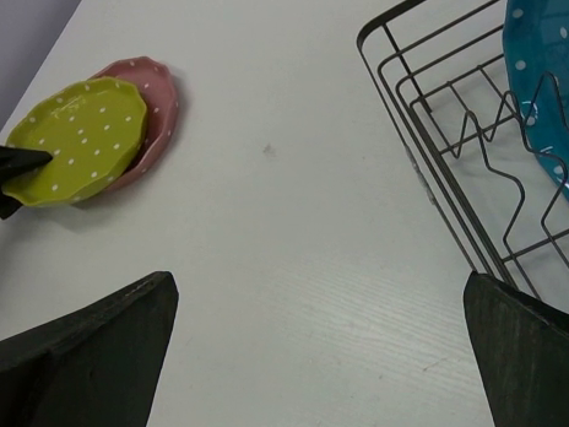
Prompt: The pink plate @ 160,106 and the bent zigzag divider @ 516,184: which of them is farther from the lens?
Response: the pink plate

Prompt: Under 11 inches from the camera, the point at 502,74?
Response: nope

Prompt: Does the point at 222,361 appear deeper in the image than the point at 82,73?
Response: nope

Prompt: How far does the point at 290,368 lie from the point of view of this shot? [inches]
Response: around 16.2 inches

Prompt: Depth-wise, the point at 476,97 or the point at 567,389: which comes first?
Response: the point at 567,389

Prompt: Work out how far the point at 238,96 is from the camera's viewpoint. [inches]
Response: around 22.4 inches

